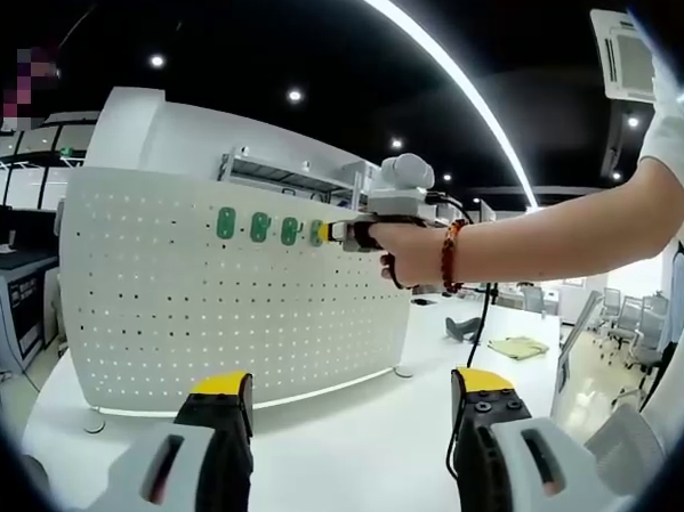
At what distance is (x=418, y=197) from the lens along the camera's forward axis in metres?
0.249

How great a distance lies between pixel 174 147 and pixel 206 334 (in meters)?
2.695

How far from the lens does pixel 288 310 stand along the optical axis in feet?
1.260

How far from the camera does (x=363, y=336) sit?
49.9cm

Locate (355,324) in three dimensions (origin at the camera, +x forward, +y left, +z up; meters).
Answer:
(0.481, -0.028, -0.140)

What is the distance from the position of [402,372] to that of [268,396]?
35.1cm

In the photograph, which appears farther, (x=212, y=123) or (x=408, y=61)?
(x=212, y=123)

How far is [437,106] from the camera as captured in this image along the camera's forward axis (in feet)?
8.100

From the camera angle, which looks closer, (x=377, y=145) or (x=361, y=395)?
(x=361, y=395)

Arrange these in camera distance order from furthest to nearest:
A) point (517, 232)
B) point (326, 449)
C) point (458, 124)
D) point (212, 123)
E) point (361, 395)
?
point (458, 124)
point (212, 123)
point (361, 395)
point (326, 449)
point (517, 232)

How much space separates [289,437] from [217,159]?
9.195ft

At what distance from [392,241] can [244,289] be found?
0.223 metres

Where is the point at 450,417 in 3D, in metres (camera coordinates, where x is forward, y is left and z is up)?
(0.356, -0.209, -0.313)

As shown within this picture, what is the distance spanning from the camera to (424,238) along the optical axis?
0.737 ft

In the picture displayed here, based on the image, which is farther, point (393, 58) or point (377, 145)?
point (377, 145)

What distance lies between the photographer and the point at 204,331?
300 millimetres

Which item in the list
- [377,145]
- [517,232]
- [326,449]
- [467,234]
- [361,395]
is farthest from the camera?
[377,145]

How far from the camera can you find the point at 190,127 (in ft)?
6.759

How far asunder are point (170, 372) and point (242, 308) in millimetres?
161

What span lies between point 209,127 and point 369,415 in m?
3.021

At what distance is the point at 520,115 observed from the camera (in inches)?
80.21

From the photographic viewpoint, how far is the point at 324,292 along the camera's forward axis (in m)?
0.427

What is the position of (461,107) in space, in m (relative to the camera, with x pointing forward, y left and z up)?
(2.356, -1.498, 1.889)
